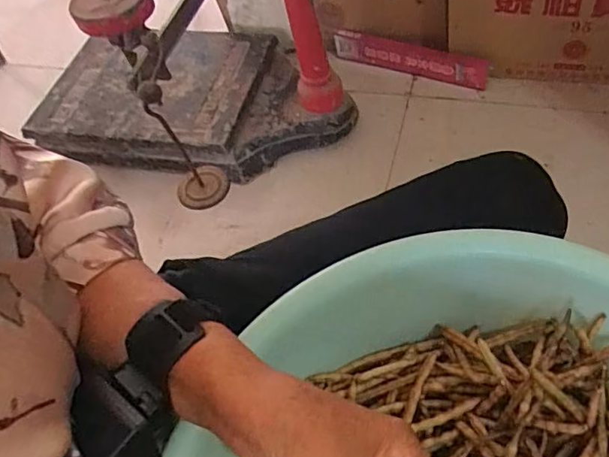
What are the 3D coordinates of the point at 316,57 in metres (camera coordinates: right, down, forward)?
(0.024, -0.280, 0.865)

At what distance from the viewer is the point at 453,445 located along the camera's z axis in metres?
0.34

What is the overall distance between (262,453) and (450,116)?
2.721 feet

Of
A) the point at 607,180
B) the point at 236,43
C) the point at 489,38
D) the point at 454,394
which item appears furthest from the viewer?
the point at 236,43

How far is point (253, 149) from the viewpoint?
3.171 ft

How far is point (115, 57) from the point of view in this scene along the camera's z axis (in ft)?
3.60

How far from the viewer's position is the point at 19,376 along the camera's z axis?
264 millimetres

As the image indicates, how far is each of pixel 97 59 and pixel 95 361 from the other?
3.023ft

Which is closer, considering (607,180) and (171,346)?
(171,346)

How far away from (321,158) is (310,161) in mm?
20

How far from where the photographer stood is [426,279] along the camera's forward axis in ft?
1.16

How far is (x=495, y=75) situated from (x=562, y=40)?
0.15m

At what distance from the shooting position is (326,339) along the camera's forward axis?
1.216 ft

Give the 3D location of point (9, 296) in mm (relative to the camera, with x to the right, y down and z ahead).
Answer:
(-141, 33, 293)

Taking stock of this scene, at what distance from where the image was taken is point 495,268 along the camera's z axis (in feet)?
1.10

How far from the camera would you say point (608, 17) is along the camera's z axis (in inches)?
31.90

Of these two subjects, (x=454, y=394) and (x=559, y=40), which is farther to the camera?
(x=559, y=40)

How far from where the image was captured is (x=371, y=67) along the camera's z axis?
1.07 meters

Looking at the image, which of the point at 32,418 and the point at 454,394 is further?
the point at 454,394

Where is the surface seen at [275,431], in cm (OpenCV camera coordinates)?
(-1.1, 9.7, 26.7)

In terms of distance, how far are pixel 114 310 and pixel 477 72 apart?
83.9 centimetres

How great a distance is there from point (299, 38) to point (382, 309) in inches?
23.75

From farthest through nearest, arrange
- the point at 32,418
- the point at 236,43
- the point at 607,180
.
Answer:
the point at 236,43 > the point at 607,180 > the point at 32,418
